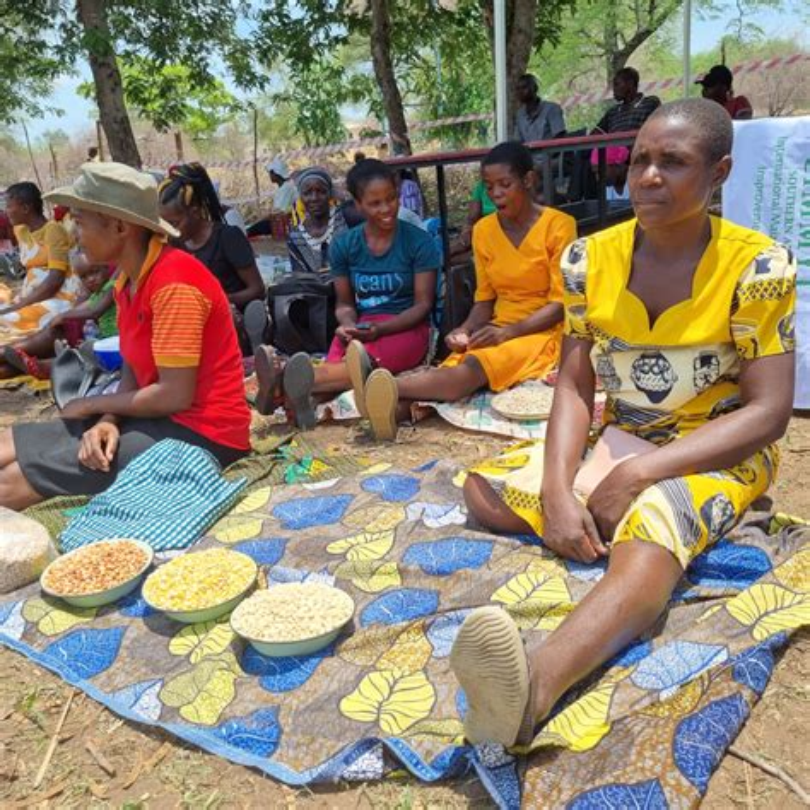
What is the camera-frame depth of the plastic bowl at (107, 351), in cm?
391.8
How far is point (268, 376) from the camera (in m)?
4.078
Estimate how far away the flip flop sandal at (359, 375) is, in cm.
385.2
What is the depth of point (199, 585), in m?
2.385
